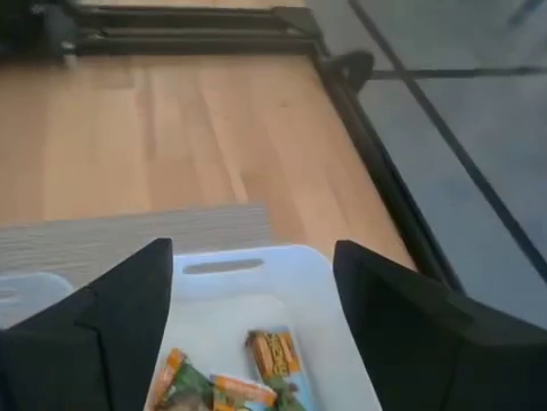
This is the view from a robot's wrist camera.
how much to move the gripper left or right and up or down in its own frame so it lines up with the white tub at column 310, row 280 You'd move 5.4 centimetres to the right and 8.6 centimetres down.
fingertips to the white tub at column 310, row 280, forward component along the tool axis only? The white tub at column 310, row 280: 13.3 centimetres.
